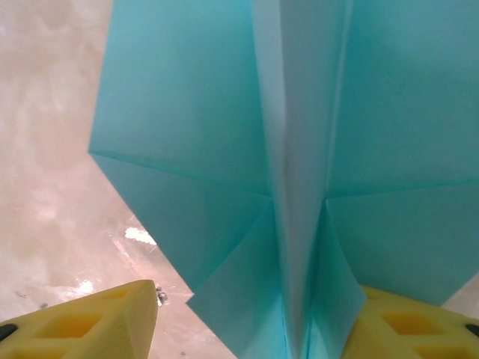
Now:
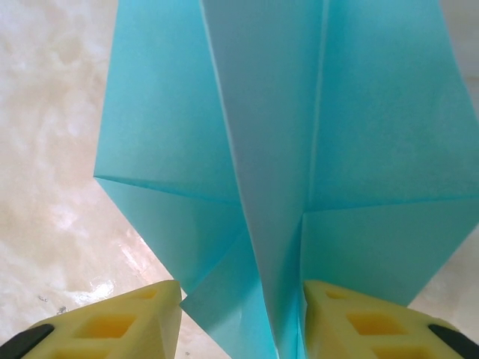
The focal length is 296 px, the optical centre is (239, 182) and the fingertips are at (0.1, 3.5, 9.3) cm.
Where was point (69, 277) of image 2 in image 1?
[52, 270]
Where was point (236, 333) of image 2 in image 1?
[243, 331]
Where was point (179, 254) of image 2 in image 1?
[184, 244]
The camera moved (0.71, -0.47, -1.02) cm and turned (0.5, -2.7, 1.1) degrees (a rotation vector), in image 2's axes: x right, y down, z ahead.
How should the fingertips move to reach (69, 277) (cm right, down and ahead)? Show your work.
In image 1: (52, 270)
Lens distortion: small
Corrected for the turn = (52, 270) rotated by (-0.5, 2.7, -1.1) degrees = (72, 274)
Parallax in x = 72 − 69 = 3 px, too small to triangulate
Depth by eye ≈ 14.0 cm
Right of the camera ≈ -8.2 cm
Down from the camera ≈ 4.5 cm
Offset = (right, down, depth) − fingertips = (-8.2, 4.5, 14.0) − (0.1, 3.5, 9.3) = (-8.3, 1.0, 4.7) cm
If I closed now, would that point be between the fingertips? no
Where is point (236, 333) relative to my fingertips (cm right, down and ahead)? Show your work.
In image 1: (243, 331)
Lens distortion: small
Corrected for the turn = (243, 331) rotated by (-0.5, 2.7, -1.1) degrees = (260, 334)
Parallax in x = 260 − 236 = 24 px
Pixels from centre = 260 − 239 = 21 px
Depth = (focal length × move right − pixels from centre × move ahead) / parallax = (296 × 0.71 − 21 × (-1.02)) / 24 = (210.16 − (-21.42)) / 24 = 231.58 / 24 = 9.6 cm
Right of the camera = (x − centre x) × depth / focal length = (236 − 239) × 9.6 / 296 = -0.1 cm
Down from the camera = (y − centre y) × depth / focal length = (333 − 182) × 9.6 / 296 = 4.9 cm
Offset = (right, down, depth) − fingertips = (-0.1, 4.9, 9.6) − (0.1, 3.5, 9.3) = (-0.2, 1.4, 0.3) cm
If I closed now, would that point be between the fingertips? maybe
